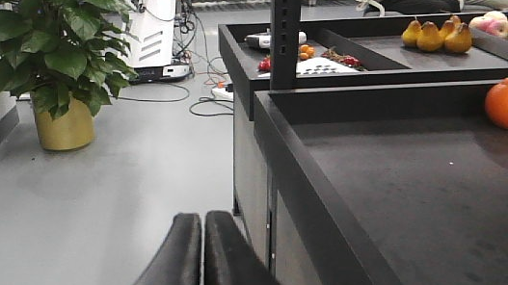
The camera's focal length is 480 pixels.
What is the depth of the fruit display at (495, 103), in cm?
99.6
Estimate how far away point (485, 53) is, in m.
1.465
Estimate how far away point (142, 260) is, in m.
1.668
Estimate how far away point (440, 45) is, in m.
1.500
